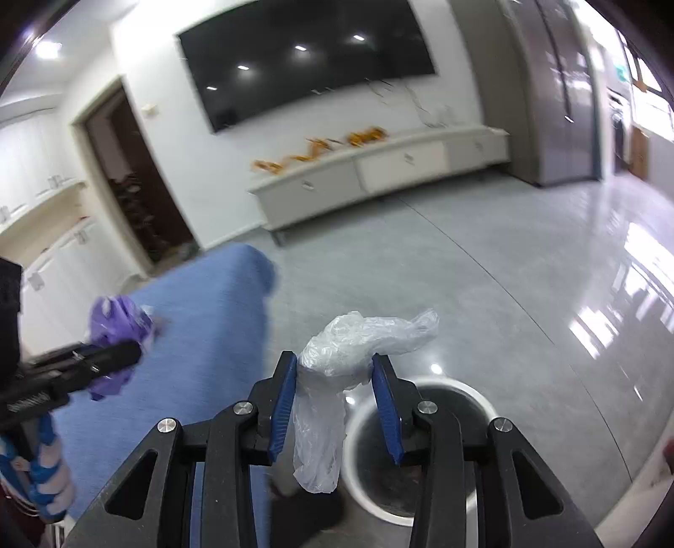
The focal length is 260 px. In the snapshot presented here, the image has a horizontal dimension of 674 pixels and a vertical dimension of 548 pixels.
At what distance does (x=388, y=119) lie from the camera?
1446mm

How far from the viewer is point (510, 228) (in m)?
1.056

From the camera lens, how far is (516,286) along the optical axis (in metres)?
0.787

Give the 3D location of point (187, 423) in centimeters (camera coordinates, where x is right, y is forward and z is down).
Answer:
(-15.3, 21.7, 13.6)

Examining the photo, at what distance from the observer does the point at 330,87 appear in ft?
4.012

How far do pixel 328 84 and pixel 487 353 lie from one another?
5.360 feet

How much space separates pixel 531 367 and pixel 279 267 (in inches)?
48.75

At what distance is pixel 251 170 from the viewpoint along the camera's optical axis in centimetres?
140.0

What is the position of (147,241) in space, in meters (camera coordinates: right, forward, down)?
(-2.156, 2.395, -0.607)

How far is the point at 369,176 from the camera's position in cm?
141.8

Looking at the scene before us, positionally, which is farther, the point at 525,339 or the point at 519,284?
the point at 519,284

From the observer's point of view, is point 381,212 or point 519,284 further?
point 381,212

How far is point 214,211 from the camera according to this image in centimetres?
165.0

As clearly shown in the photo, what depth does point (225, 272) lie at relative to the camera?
44.1cm

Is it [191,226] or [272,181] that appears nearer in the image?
[272,181]

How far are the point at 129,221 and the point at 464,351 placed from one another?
122.00 inches

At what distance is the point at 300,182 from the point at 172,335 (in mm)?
1242
